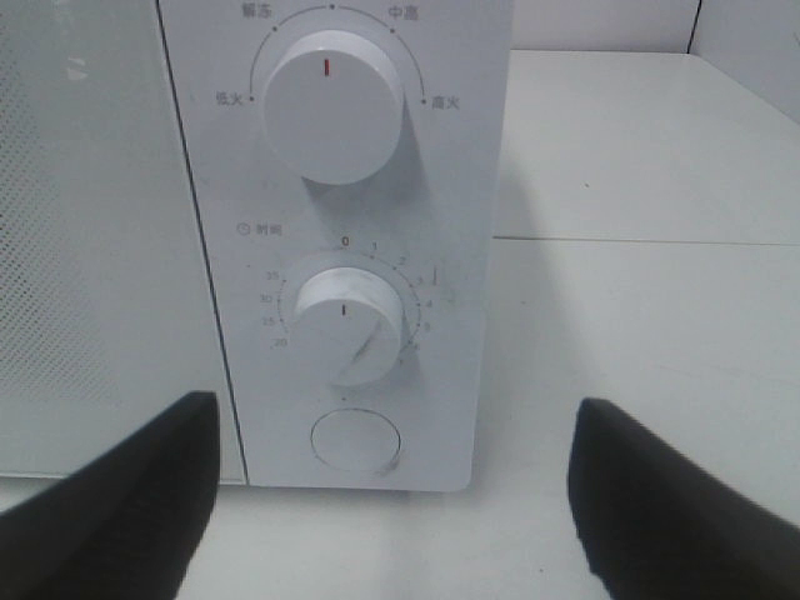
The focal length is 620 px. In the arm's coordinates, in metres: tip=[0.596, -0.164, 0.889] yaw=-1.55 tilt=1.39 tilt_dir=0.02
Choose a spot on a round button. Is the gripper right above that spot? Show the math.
Round button: at (358, 441)
Going straight down, the gripper lands: below the picture
Offset right in the picture: about -0.014 m
Offset up in the picture: about 0.091 m
Picture right, in the arm's axes = (cos(yaw), sin(yaw)) = (cos(-1.55), sin(-1.55)) = (0.021, -1.000)
Picture up, in the arm's axes = (-sin(yaw), cos(yaw)) = (1.000, 0.021)
Move = offset right * picture right + offset up * picture up = -0.014 * (0.021, -1.000) + 0.091 * (1.000, 0.021) = (0.091, 0.016) m
Goal = tip + move = (0.596, -0.164) + (0.091, 0.016) = (0.687, -0.148) m
Length of the move = sqrt(0.091^2 + 0.016^2) = 0.092 m
Lined up (within 0.02 m)? 0.092 >= 0.02, so no
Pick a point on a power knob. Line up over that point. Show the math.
Power knob: at (330, 106)
Going straight down, the gripper lands: below the picture
Offset right in the picture: about -0.017 m
Offset up in the picture: about 0.073 m
Picture right, in the arm's axes = (cos(yaw), sin(yaw)) = (cos(-1.55), sin(-1.55)) = (0.021, -1.000)
Picture up, in the arm's axes = (-sin(yaw), cos(yaw)) = (1.000, 0.021)
Move = offset right * picture right + offset up * picture up = -0.017 * (0.021, -1.000) + 0.073 * (1.000, 0.021) = (0.073, 0.019) m
Goal = tip + move = (0.596, -0.164) + (0.073, 0.019) = (0.669, -0.145) m
Length of the move = sqrt(0.073^2 + 0.019^2) = 0.075 m
Lined up already (within 0.02 m)? 0.075 >= 0.02, so no
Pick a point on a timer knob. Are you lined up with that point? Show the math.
Timer knob: at (348, 323)
Going straight down, the gripper lands: below the picture
Offset right in the picture: about -0.015 m
Offset up in the picture: about 0.074 m
Picture right, in the arm's axes = (cos(yaw), sin(yaw)) = (cos(-1.55), sin(-1.55)) = (0.021, -1.000)
Picture up, in the arm's axes = (-sin(yaw), cos(yaw)) = (1.000, 0.021)
Move = offset right * picture right + offset up * picture up = -0.015 * (0.021, -1.000) + 0.074 * (1.000, 0.021) = (0.074, 0.017) m
Goal = tip + move = (0.596, -0.164) + (0.074, 0.017) = (0.670, -0.147) m
Length of the move = sqrt(0.074^2 + 0.017^2) = 0.076 m
Lined up (within 0.02 m)? 0.076 >= 0.02, so no
